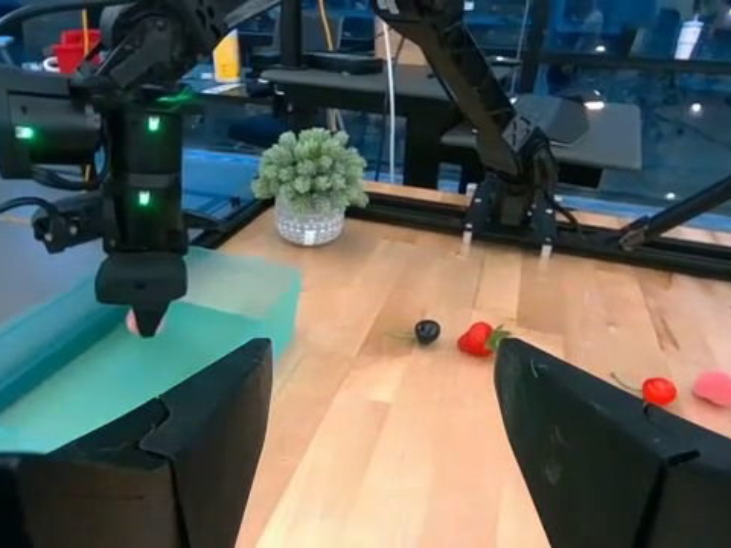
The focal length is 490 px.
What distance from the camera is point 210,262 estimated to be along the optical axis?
19.76 inches

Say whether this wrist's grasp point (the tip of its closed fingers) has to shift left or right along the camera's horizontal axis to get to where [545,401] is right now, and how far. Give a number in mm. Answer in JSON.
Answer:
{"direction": "right", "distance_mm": 26}

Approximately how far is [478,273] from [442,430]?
28.0 cm

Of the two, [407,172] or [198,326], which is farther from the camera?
[407,172]

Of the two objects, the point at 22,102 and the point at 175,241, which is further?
the point at 175,241

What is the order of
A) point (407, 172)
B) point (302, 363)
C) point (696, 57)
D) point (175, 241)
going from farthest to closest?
point (696, 57)
point (407, 172)
point (302, 363)
point (175, 241)

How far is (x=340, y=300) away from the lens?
21.74 inches

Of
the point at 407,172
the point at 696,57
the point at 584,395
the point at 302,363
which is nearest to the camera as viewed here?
the point at 584,395

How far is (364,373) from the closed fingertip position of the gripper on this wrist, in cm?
34.5

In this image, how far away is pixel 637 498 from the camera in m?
0.063

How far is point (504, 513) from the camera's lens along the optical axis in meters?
0.331

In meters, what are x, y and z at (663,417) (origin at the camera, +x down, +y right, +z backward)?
(0.020, 0.042, -0.071)

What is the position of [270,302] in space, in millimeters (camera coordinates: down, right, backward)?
(28, -97, -495)

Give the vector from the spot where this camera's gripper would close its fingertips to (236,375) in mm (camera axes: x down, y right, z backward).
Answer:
(-2, -27, 25)

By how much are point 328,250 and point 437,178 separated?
0.524m

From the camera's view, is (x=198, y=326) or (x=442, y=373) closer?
(x=442, y=373)

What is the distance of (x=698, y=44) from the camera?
9.903 feet

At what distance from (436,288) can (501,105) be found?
22.7cm

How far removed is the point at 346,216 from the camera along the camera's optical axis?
0.762 meters

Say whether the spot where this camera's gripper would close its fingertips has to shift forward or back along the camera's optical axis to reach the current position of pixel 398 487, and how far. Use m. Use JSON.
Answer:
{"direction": "forward", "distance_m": 0.233}

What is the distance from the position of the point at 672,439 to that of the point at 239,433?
6.5 cm

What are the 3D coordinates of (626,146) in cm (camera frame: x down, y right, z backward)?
(-25.1, 51.5, -99.5)

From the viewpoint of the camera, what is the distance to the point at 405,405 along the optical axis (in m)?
0.415

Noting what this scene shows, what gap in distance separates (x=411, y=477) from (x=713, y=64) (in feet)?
12.063

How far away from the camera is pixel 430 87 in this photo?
106.9 cm

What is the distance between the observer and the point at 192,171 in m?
3.513

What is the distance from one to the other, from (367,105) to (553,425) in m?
1.076
